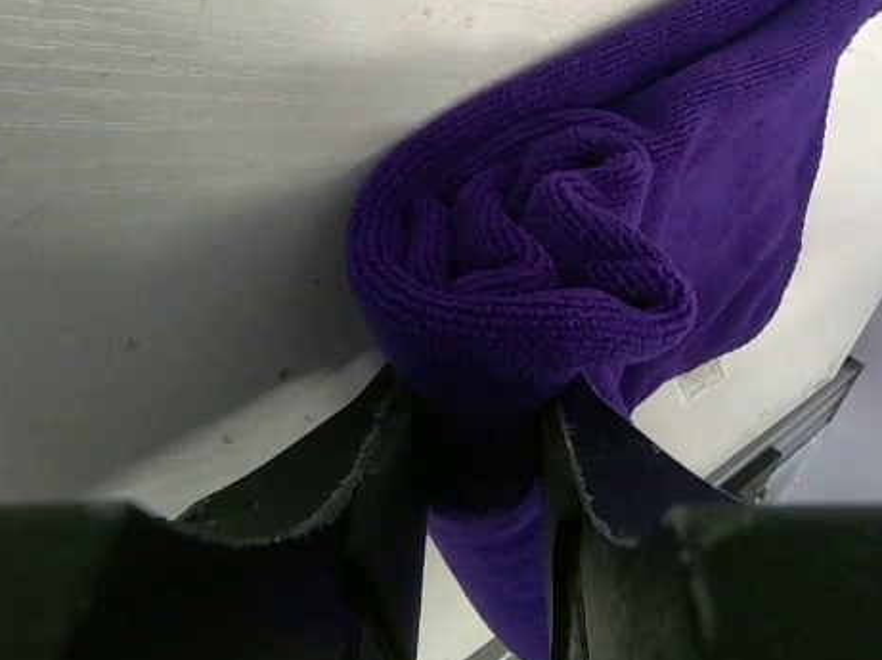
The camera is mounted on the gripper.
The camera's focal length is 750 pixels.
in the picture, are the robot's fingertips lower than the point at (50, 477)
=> no
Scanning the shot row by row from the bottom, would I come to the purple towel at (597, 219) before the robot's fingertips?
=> no
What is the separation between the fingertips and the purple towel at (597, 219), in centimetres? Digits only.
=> 3.8
